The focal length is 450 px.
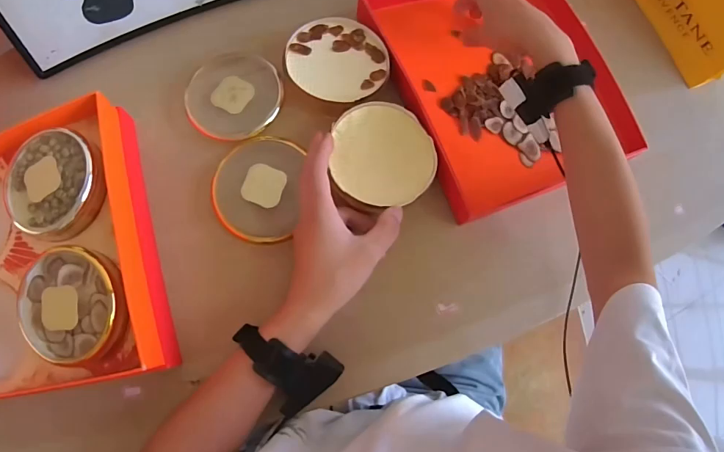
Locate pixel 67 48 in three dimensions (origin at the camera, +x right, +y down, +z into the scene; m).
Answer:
(-0.353, -0.234, 0.444)

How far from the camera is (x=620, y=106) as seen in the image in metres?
0.504

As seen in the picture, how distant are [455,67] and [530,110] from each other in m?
0.133

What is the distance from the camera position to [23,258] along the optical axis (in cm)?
37.1

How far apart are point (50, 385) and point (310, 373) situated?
0.881ft

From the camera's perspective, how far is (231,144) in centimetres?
47.8

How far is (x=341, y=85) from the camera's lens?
46.4 centimetres

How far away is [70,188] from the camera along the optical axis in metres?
0.368

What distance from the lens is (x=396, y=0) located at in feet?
1.654

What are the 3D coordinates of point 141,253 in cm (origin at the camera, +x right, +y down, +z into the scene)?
(-21.0, 2.6, 39.5)

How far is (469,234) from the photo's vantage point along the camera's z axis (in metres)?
0.479

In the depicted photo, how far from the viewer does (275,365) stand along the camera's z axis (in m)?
0.382

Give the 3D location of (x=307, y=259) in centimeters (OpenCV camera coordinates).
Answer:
(-4.9, 3.0, 40.4)

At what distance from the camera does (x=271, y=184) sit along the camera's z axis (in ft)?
1.469
